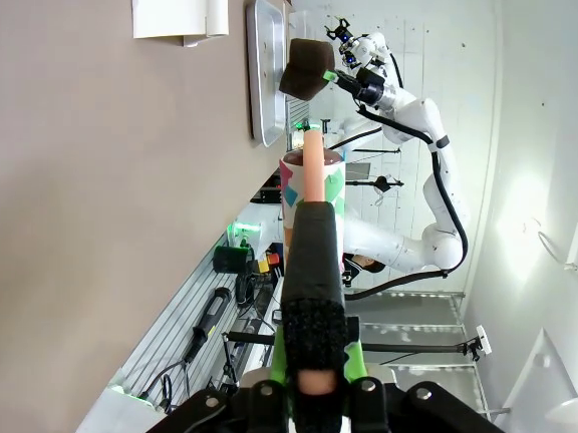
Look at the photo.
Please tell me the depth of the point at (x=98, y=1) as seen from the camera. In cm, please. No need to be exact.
27 centimetres
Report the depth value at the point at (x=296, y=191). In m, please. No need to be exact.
0.21 metres
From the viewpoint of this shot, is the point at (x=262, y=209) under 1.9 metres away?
yep
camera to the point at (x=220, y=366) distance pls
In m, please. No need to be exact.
1.01 metres
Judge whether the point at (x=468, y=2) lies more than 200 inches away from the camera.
nope
